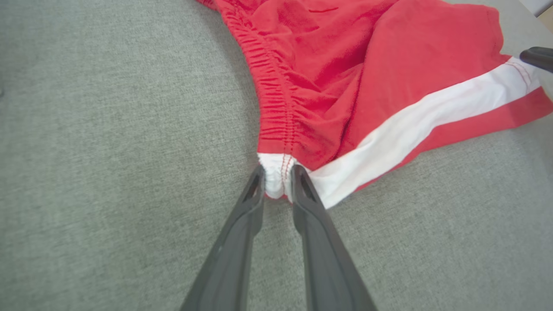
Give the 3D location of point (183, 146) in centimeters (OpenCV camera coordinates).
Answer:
(-4.7, -0.1, 10.8)

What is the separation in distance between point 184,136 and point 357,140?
92 millimetres

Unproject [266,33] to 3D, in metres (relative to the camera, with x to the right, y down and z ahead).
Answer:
(-0.005, -0.069, 0.123)

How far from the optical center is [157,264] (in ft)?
0.29

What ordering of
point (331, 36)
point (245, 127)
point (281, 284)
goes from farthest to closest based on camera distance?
1. point (331, 36)
2. point (245, 127)
3. point (281, 284)

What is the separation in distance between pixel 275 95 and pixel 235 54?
52 mm

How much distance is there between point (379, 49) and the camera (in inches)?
5.23

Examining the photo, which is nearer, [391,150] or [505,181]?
[391,150]

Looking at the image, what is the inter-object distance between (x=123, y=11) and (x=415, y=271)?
246 millimetres

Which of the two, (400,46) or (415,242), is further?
(400,46)

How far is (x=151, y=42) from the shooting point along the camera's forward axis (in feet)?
0.42

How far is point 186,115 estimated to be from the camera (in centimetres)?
11.4

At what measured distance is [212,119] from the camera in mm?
116

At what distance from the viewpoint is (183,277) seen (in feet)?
0.29

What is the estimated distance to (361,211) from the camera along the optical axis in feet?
0.39

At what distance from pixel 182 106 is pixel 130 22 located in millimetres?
75

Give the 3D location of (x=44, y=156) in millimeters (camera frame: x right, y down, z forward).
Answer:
(-110, 4, 94)

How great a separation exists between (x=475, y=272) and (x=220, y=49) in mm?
221

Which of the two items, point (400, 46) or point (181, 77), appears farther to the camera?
point (400, 46)

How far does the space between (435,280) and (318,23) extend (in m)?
0.18

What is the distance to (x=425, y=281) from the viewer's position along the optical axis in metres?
0.12

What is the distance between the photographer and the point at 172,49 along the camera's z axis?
12.9cm

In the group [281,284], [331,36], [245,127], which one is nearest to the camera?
[281,284]
